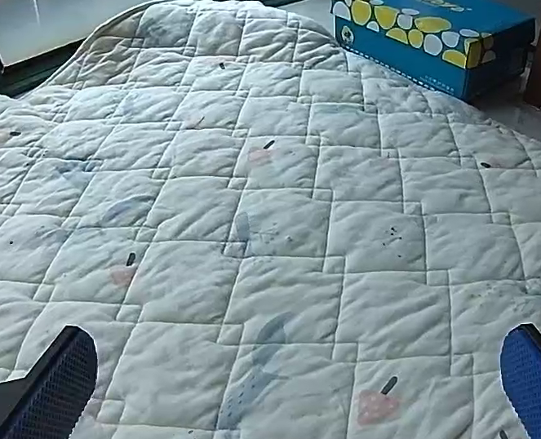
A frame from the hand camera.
Which of these two is further from the camera: point (265, 366), point (202, 58)? Point (202, 58)
Which of these two is further from the camera: point (430, 297), point (49, 117)? Point (49, 117)
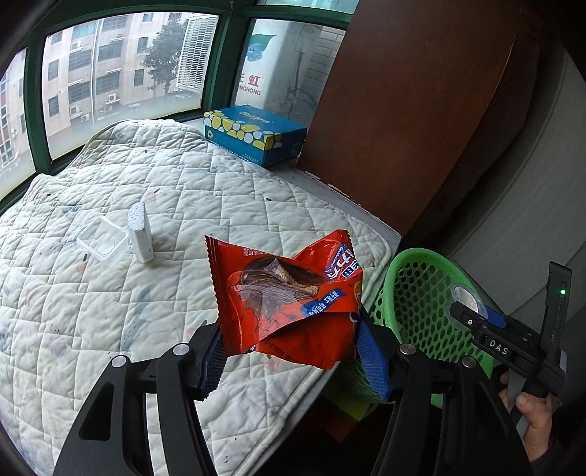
Which of these two is further from the camera: point (151, 282), point (387, 363)? Point (151, 282)
Which of these two is further from the camera: point (288, 351), point (393, 96)? Point (393, 96)
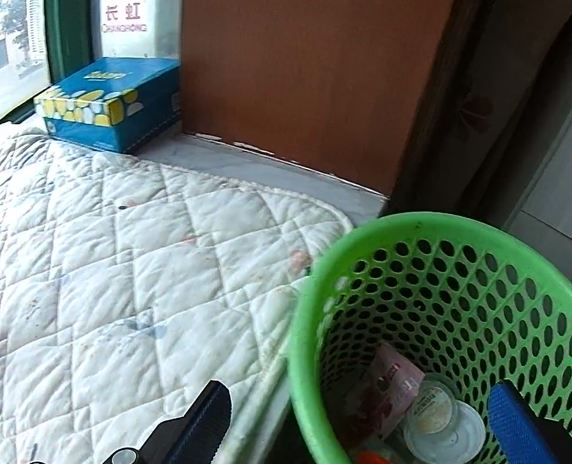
Which of these two is further from the camera: point (273, 113), point (447, 20)? Point (273, 113)
Which of these two is further from the camera: point (62, 273), point (316, 297)? Point (62, 273)
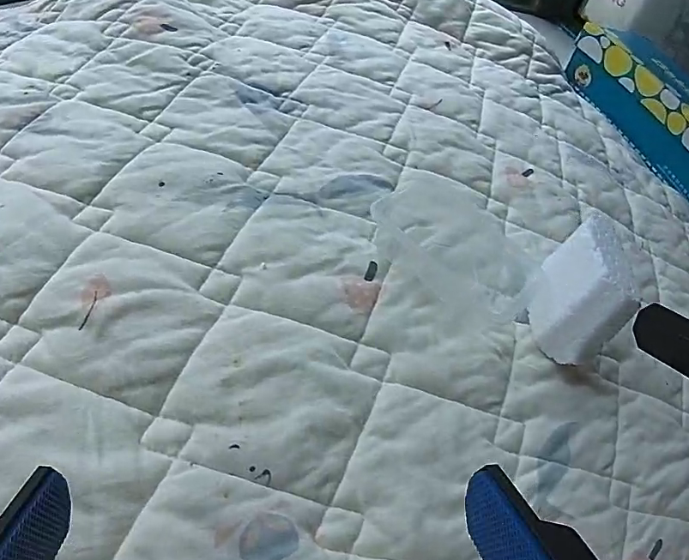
Which of these two is further from the camera: point (622, 206), point (673, 496)? Point (622, 206)
Which of these two is further from the camera: point (33, 361), point (116, 235)? Point (116, 235)
